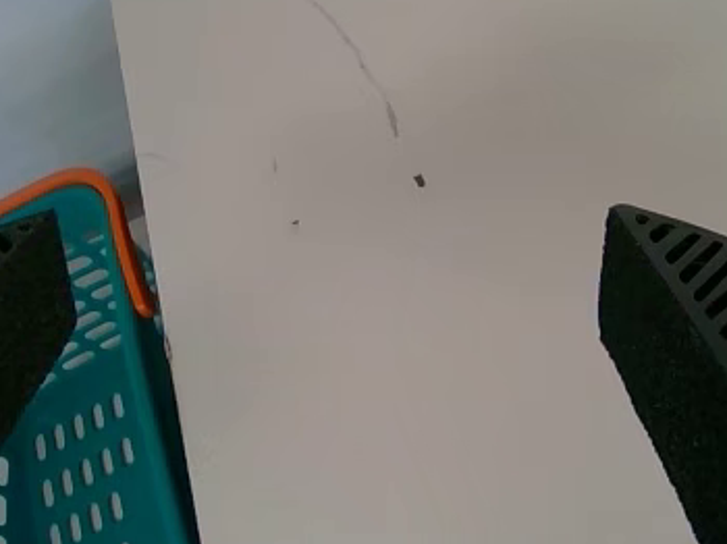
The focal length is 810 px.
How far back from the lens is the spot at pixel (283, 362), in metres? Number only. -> 0.336
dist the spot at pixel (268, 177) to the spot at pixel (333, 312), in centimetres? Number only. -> 7.5
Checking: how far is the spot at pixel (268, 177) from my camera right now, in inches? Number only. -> 14.6
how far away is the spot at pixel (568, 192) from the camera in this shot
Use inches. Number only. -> 12.6
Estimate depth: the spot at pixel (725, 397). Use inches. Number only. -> 3.3
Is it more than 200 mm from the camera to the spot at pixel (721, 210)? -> Yes.
